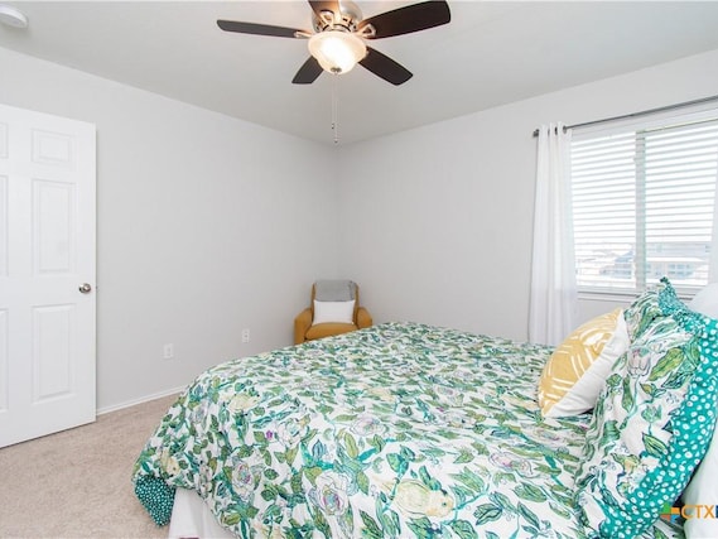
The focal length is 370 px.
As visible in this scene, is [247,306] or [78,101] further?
[247,306]

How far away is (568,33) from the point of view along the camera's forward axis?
213 cm

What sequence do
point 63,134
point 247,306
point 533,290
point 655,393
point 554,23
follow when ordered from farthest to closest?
point 247,306
point 533,290
point 63,134
point 554,23
point 655,393

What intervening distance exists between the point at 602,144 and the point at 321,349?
8.32ft

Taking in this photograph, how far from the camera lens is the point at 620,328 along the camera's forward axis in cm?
126

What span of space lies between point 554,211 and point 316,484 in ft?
8.64

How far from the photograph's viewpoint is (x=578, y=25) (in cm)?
206

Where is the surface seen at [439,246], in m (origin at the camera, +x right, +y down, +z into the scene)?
(0.78, -0.22, 3.56)

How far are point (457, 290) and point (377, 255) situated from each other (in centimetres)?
99

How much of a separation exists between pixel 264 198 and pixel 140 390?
6.54 ft

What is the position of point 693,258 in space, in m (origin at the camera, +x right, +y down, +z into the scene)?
(2.19, -0.07, 2.41)

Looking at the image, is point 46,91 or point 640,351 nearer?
point 640,351

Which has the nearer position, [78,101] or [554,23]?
[554,23]

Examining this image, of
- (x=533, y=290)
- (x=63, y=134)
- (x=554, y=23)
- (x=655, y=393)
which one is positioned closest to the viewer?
(x=655, y=393)

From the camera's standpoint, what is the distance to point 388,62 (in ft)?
6.13

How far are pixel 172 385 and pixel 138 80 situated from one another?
7.83 ft

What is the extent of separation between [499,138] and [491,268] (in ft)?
3.65

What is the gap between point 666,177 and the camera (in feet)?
8.19

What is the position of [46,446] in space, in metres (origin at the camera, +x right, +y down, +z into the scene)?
(-1.91, 1.08, 2.28)

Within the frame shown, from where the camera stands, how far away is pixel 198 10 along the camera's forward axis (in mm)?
1945

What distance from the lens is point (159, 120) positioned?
298cm

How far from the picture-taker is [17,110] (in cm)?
225

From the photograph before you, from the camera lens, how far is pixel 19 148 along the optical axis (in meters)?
2.27
